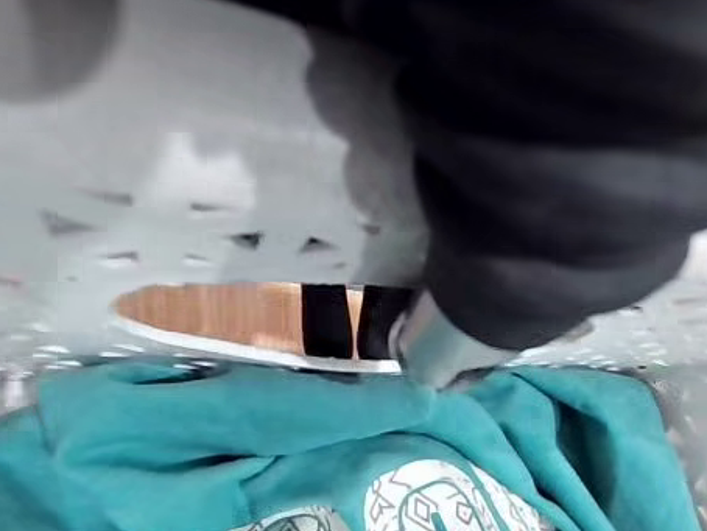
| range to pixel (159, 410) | 13.2 centimetres |
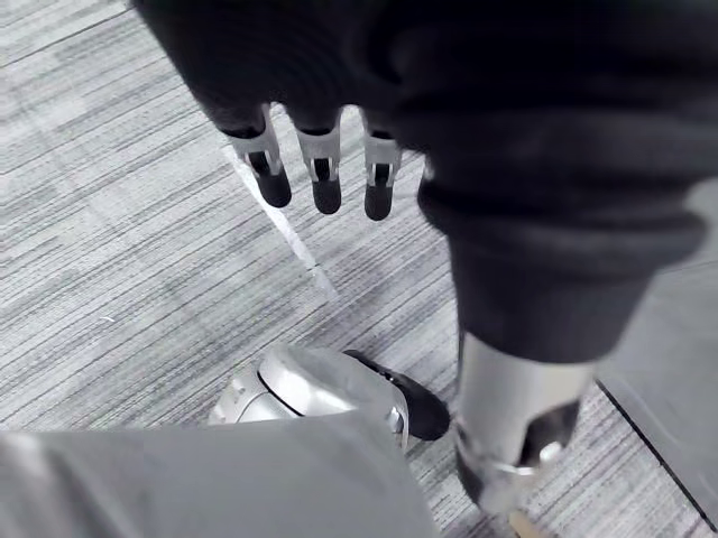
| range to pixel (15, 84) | 54.1 centimetres |
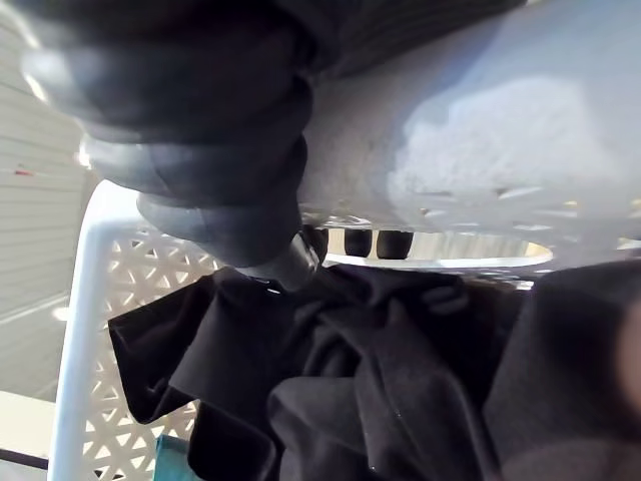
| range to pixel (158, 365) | 15.4 centimetres |
